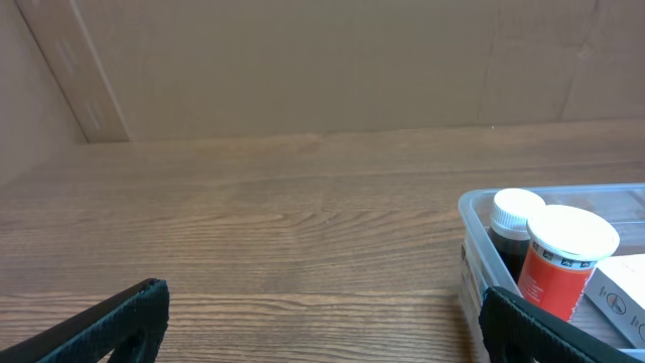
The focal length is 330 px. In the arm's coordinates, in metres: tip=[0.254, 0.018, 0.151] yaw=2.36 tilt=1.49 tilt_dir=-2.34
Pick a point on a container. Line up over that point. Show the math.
Container: at (615, 201)
Going straight down, the gripper lands: below the image
Gap right in the image: about 0.214 m
Gap up in the image: about 0.138 m
Image right, in the arm's axes = (cos(yaw), sin(yaw)) = (cos(2.36), sin(2.36)) = (-0.710, 0.704)
Image up, in the arm's axes = (-sin(yaw), cos(yaw)) = (-0.704, -0.710)
Move = gap right * image right + gap up * image up = 0.214 * (-0.710, 0.704) + 0.138 * (-0.704, -0.710) = (-0.249, 0.053) m
New position = tip + move = (0.254, 0.018) + (-0.249, 0.053) = (0.005, 0.071) m
Distance to move = sqrt((-0.249)^2 + 0.053^2) = 0.255 m
Lined up to begin with (within 0.02 m)? 0.255 >= 0.02, so no
